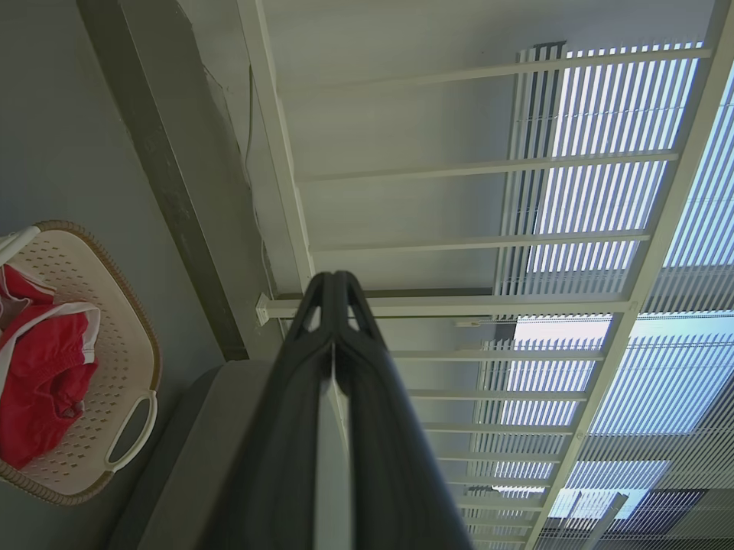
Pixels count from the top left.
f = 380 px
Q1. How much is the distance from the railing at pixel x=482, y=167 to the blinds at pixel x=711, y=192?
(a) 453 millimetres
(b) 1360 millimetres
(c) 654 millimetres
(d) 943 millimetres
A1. c

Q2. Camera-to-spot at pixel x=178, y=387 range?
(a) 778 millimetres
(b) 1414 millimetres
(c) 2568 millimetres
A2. a

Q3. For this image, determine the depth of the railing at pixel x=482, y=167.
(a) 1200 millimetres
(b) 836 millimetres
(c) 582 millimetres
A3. b

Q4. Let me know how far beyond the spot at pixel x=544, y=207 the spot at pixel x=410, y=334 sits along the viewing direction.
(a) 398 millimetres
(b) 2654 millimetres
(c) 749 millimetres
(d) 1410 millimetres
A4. a

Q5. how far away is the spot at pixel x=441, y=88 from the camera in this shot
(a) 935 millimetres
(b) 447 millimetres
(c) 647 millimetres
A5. a

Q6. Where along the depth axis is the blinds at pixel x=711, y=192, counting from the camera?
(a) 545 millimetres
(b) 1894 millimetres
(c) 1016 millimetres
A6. c

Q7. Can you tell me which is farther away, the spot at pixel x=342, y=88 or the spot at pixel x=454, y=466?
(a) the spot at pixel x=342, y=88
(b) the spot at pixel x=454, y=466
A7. b

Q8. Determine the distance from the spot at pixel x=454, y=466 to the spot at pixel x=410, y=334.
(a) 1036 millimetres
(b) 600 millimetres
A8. b

